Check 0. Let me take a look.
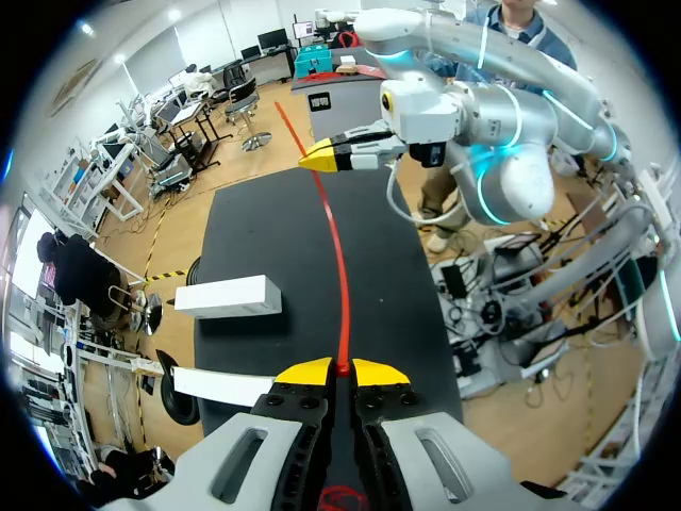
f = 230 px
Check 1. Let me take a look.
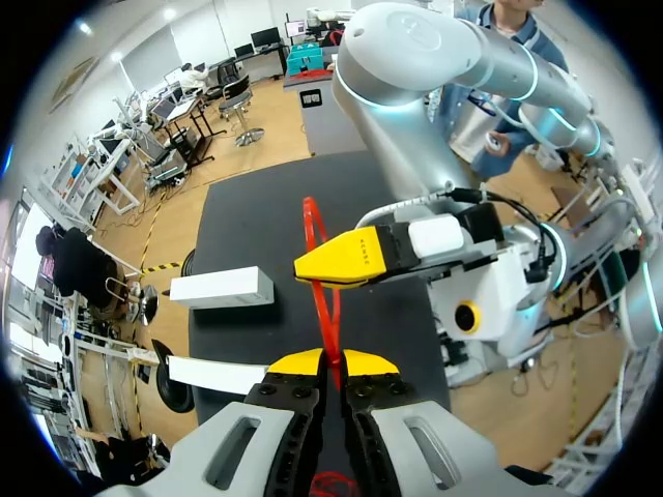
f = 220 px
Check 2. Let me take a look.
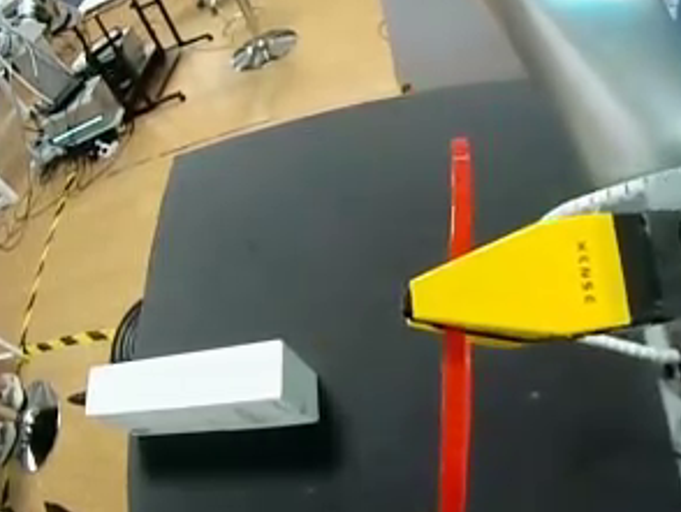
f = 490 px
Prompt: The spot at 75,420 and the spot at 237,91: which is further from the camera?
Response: The spot at 237,91

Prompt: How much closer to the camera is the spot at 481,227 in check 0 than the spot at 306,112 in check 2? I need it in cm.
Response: 70.4 cm

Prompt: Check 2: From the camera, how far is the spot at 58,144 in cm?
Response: 249.7 cm

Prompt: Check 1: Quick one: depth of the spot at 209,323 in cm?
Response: 53.2 cm

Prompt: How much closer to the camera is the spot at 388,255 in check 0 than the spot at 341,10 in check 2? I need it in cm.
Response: 203.3 cm

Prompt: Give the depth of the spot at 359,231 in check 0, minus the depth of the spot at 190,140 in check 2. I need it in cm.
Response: -167.5 cm

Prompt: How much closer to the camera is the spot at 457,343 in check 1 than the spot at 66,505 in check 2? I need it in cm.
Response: 47.1 cm

